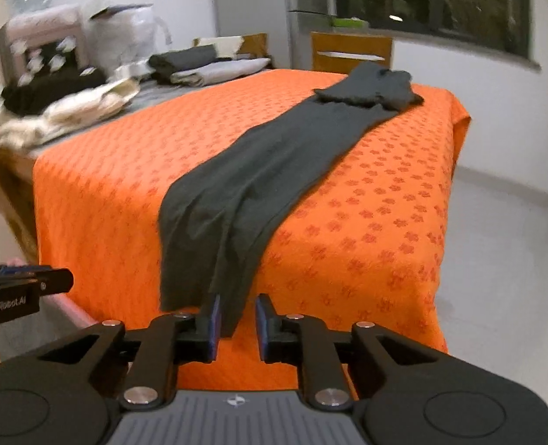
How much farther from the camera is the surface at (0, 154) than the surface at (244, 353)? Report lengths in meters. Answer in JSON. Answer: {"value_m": 0.241}
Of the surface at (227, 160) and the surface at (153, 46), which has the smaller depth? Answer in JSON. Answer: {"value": "surface at (227, 160)"}
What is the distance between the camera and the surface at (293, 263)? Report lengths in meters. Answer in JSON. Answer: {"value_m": 0.229}
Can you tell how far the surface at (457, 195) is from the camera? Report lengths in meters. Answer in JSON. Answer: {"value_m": 1.767}
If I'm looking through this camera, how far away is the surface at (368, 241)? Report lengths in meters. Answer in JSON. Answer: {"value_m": 0.222}
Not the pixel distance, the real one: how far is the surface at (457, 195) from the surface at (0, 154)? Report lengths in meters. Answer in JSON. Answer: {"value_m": 2.138}
